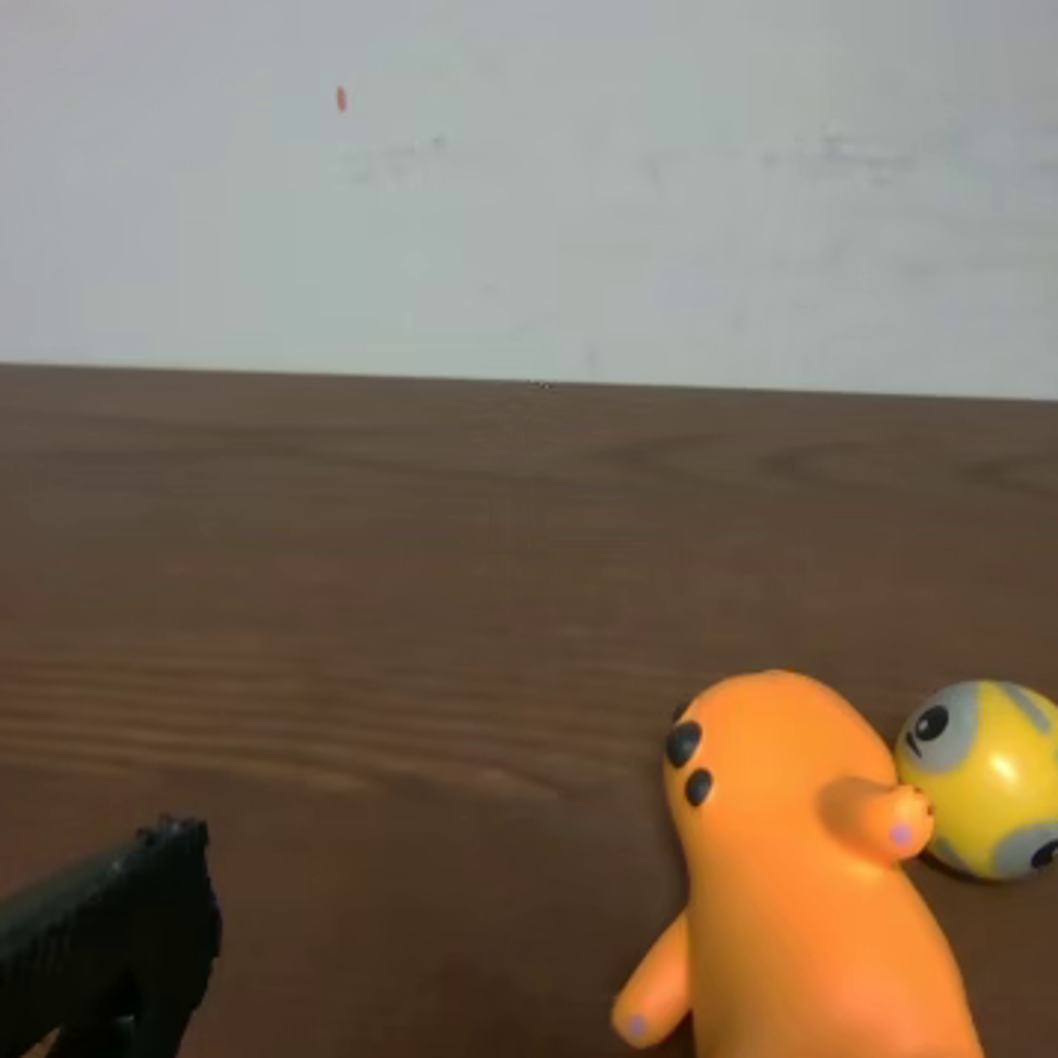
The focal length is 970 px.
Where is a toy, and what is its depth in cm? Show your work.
Location: (991, 745)
Edge pixels: (961, 685), (1038, 867)
Size in pixels = √((1038 − 961)² + (867 − 685)²) = 198 px
Physical size ≈ 5.7 cm
Depth = focal length × physical size / size in pixels = 970 × 5.7 / 198 = 27.9 cm
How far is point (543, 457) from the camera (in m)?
0.523
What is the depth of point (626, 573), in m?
0.433
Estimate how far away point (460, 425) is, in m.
0.556
